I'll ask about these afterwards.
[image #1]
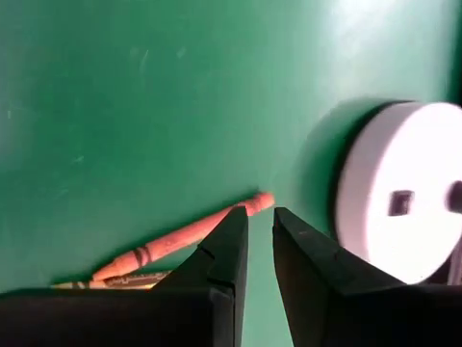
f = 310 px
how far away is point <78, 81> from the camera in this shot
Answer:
roughly 120mm
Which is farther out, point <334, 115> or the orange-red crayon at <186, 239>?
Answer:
point <334, 115>
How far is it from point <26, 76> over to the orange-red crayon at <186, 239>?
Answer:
roughly 93mm
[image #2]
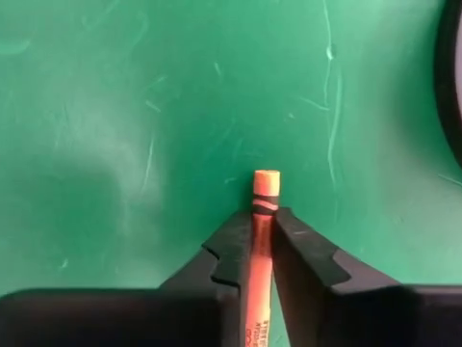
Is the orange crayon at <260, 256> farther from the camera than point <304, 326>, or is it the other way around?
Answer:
the orange crayon at <260, 256>
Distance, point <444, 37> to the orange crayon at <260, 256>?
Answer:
roughly 92mm
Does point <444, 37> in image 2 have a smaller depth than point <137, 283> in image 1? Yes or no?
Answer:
yes
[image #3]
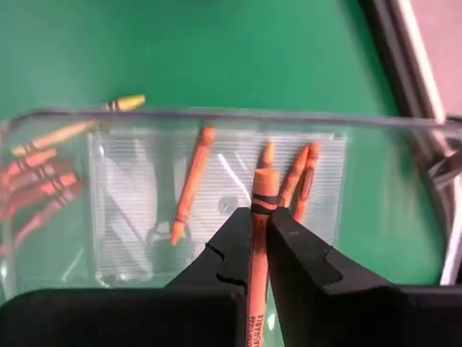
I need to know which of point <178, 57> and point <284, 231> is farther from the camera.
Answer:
point <178, 57>
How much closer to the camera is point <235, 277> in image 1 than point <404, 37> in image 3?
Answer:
173mm
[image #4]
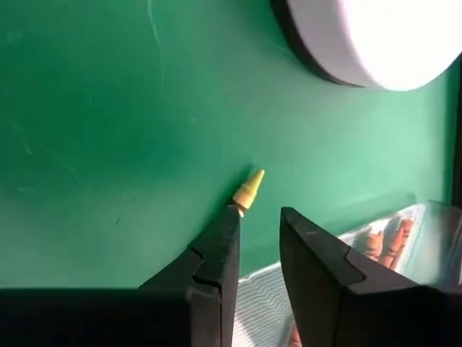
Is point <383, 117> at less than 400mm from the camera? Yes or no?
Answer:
yes
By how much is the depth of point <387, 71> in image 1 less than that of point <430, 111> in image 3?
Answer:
50mm
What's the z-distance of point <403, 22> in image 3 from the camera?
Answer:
roughly 232mm
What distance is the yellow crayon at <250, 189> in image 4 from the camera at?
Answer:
roughly 135mm
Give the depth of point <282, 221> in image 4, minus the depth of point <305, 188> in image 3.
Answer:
-150mm
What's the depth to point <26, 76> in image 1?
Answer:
roughly 112mm
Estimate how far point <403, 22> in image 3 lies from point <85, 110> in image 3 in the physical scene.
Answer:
roughly 242mm
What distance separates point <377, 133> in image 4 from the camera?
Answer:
roughly 185mm
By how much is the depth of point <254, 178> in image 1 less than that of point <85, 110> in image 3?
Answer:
47mm
